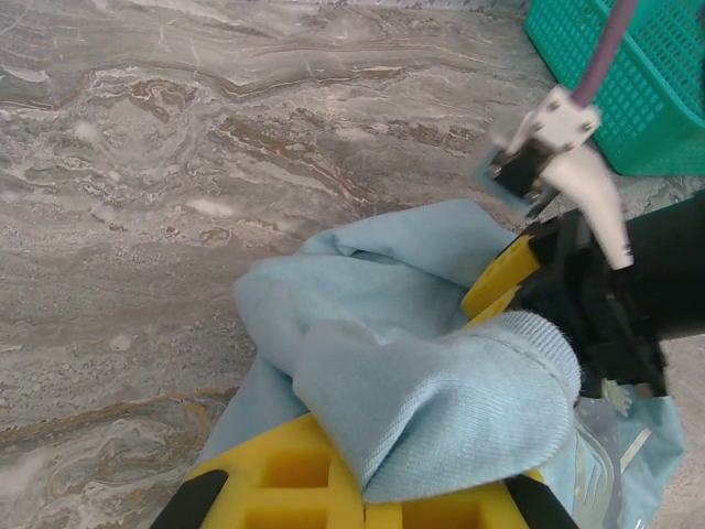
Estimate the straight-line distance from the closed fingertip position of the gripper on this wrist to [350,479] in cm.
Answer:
3.2

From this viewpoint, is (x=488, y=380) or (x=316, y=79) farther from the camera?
(x=316, y=79)

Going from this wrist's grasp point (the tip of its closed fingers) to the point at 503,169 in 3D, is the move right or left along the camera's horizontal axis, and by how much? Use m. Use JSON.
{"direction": "right", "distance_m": 0.059}

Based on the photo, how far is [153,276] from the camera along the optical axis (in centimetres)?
28.1

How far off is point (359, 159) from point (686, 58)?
21.42 inches

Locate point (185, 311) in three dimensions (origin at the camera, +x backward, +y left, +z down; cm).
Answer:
(-27.6, 11.0, 3.0)

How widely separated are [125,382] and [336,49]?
385mm

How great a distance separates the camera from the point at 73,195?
292 millimetres

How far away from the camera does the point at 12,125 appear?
0.304 m

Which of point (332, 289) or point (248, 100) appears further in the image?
point (248, 100)

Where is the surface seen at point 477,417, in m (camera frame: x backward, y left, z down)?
(-0.060, -0.017, 0.021)

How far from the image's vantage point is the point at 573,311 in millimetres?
178

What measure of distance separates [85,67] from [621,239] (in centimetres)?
40.2

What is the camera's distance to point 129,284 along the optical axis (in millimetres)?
273

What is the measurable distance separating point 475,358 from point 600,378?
0.161 meters

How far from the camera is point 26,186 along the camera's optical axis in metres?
0.285

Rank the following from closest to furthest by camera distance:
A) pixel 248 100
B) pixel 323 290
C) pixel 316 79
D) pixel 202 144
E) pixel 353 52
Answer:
pixel 323 290 < pixel 202 144 < pixel 248 100 < pixel 316 79 < pixel 353 52

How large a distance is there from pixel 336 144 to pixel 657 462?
1.089 ft

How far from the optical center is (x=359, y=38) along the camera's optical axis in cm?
48.3

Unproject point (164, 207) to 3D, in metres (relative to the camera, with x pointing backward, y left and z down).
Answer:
(-0.307, 0.138, -0.041)

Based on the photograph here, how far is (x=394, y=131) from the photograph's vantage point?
421 mm

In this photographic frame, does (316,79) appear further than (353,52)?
No

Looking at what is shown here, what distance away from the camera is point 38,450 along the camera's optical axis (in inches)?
8.60

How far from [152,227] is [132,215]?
0.053 ft

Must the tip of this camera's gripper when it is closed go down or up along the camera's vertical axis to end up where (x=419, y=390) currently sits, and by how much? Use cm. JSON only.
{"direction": "up", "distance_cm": 1.7}

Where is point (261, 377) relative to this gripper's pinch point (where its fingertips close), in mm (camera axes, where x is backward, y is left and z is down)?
(-126, 50, 22)

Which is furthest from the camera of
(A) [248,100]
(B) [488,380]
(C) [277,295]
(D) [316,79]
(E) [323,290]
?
(D) [316,79]
